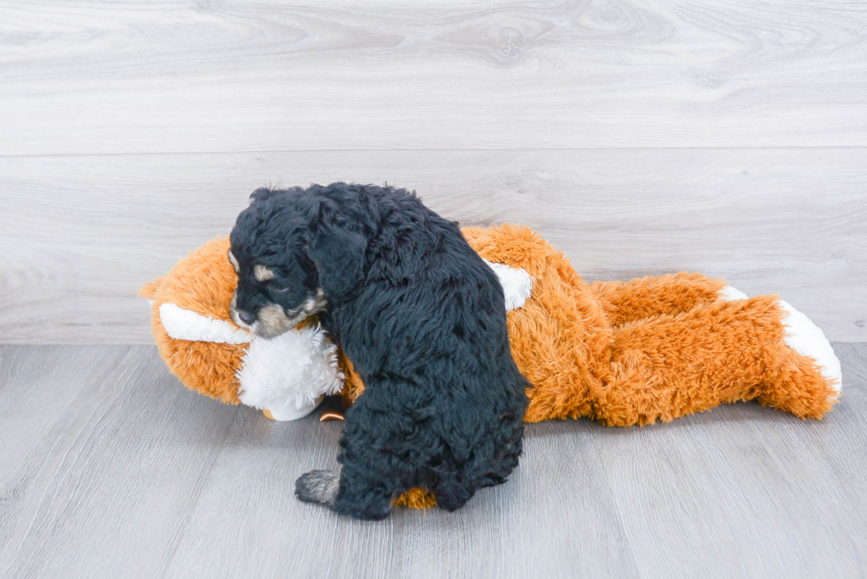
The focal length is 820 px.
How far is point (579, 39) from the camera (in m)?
0.856
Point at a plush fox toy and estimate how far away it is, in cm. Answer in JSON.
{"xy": [549, 341], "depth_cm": 79.5}
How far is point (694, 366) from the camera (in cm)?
81.1
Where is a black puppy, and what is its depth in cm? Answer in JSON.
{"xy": [388, 337], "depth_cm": 66.3}
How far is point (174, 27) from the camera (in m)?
0.860
